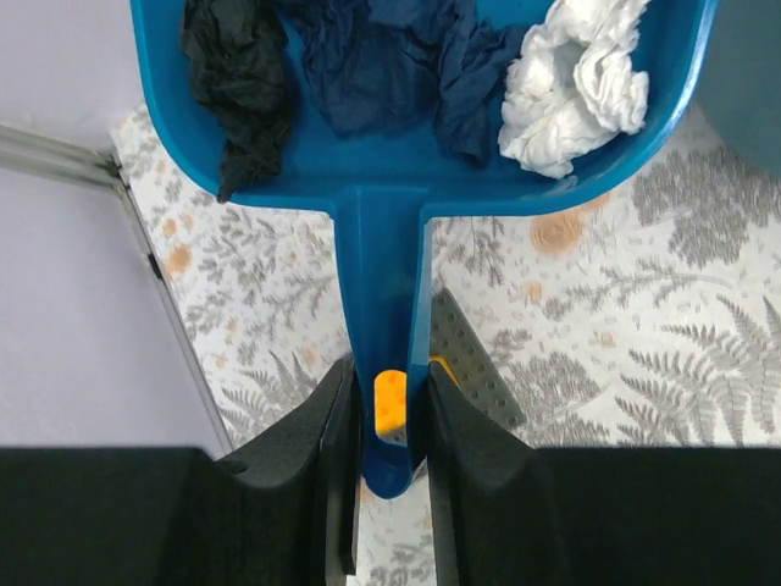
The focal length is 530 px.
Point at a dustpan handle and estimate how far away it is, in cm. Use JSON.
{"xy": [377, 222], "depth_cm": 11.8}
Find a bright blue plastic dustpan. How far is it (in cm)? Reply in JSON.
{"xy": [381, 182], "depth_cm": 12.0}
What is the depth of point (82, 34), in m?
0.484
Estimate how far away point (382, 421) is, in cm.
12.1
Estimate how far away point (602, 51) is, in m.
0.096
